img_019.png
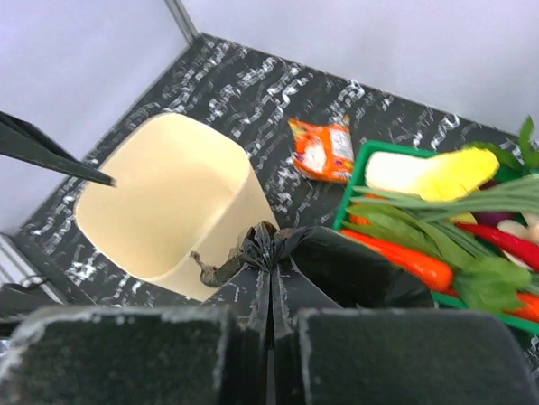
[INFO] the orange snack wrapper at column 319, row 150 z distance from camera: 68.0 centimetres
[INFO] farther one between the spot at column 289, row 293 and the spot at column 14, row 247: the spot at column 14, row 247
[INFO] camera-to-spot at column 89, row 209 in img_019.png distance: 48.4 centimetres
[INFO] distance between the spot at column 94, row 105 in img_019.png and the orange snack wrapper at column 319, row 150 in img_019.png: 61.1 centimetres
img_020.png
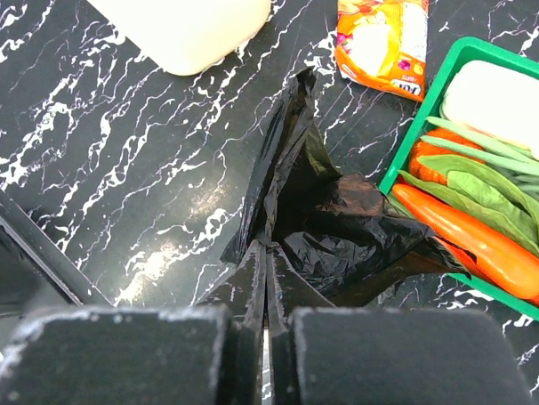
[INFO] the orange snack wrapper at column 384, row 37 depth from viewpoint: 41.2 centimetres
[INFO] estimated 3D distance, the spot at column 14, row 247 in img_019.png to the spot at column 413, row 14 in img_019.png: 97.2 centimetres
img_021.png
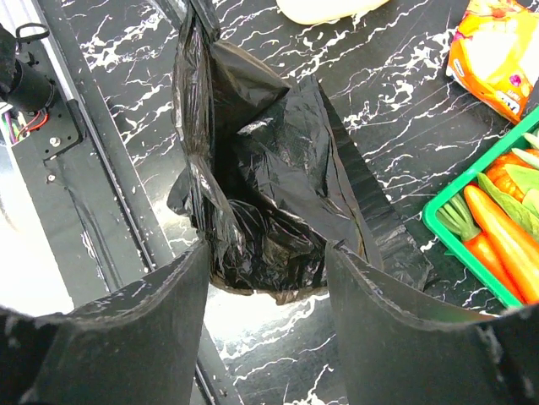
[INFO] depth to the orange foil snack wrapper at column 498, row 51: 39.3 centimetres
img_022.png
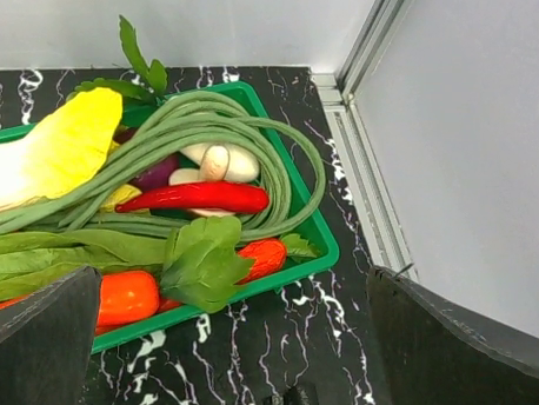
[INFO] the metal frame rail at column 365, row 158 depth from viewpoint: 64.1 centimetres
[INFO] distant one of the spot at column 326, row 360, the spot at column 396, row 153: the spot at column 396, row 153
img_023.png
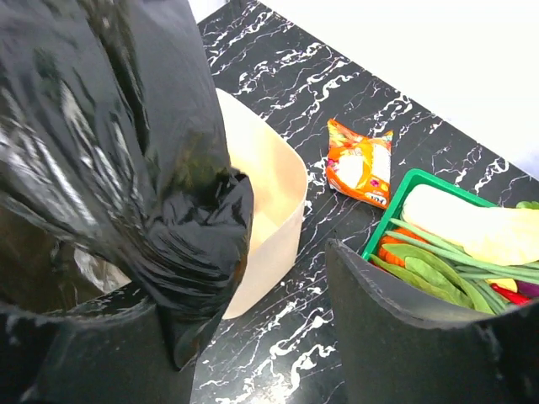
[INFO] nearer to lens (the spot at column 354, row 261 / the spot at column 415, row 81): the spot at column 354, row 261
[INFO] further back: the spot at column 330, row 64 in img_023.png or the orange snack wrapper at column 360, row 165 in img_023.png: the spot at column 330, row 64 in img_023.png
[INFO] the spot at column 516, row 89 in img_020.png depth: 36.6 centimetres
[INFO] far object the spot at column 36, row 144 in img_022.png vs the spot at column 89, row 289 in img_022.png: the spot at column 36, row 144 in img_022.png
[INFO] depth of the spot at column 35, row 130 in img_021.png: 50.3 centimetres
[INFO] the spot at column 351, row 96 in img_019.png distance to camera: 77.9 centimetres
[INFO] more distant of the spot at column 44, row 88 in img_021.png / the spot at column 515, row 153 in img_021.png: the spot at column 44, row 88 in img_021.png
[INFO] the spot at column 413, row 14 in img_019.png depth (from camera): 57.5 centimetres
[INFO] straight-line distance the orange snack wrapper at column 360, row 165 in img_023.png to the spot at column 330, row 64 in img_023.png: 28.9 centimetres
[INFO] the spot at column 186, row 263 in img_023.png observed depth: 9.7 centimetres
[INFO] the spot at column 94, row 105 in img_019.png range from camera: 91.0 centimetres
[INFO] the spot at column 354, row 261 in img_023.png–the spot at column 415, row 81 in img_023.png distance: 62.9 centimetres
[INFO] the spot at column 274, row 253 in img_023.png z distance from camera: 36.5 centimetres
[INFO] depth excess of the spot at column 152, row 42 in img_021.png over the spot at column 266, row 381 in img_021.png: 8.7 centimetres
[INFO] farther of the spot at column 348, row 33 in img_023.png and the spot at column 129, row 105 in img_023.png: the spot at column 348, row 33 in img_023.png
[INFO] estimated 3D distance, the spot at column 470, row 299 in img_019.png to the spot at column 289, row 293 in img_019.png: 49.2 centimetres
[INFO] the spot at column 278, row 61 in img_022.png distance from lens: 66.2 centimetres
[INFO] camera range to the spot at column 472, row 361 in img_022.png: 8.5 centimetres
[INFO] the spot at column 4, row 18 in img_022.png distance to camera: 50.4 centimetres
